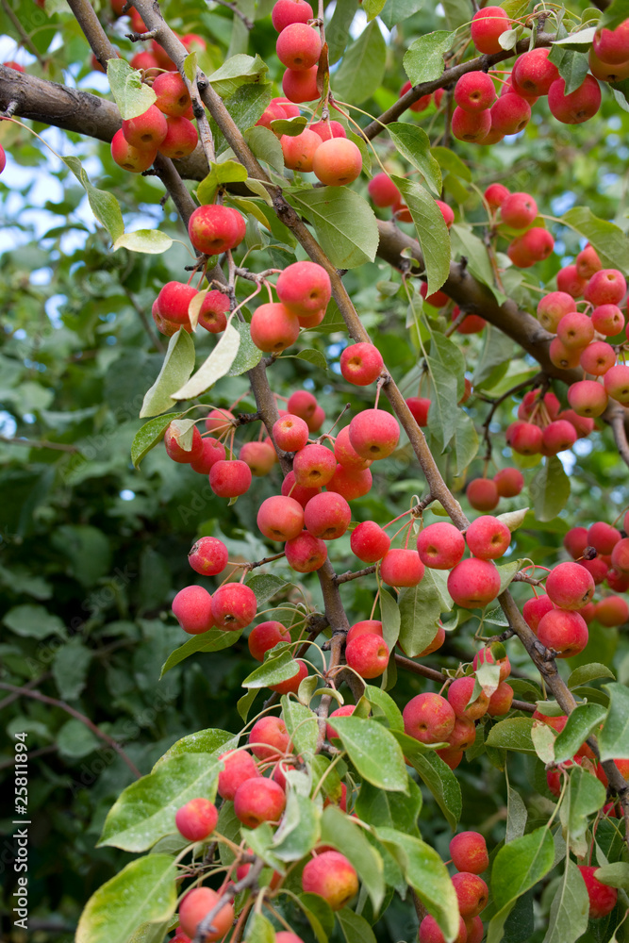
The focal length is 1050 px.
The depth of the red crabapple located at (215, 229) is forty-seven centimetres.
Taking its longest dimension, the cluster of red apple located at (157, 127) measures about five centimetres.
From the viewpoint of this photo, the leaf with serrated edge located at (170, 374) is forty-nine centimetres away.
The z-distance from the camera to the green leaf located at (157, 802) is forty-two centimetres.
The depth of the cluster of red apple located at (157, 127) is fifty-one centimetres.
